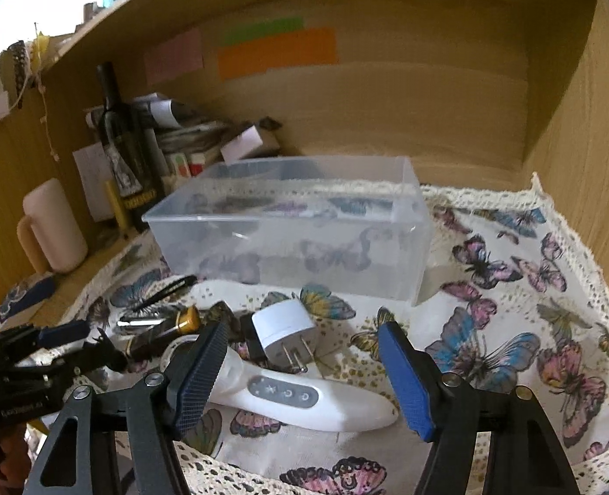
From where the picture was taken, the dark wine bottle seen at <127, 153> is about 311 mm away.
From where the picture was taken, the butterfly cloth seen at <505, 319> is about 171 mm away.
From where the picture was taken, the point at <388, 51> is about 310 mm away.
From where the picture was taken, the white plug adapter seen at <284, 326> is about 161 mm away.
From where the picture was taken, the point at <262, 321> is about 167 mm away.
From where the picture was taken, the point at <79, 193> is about 361 mm away.
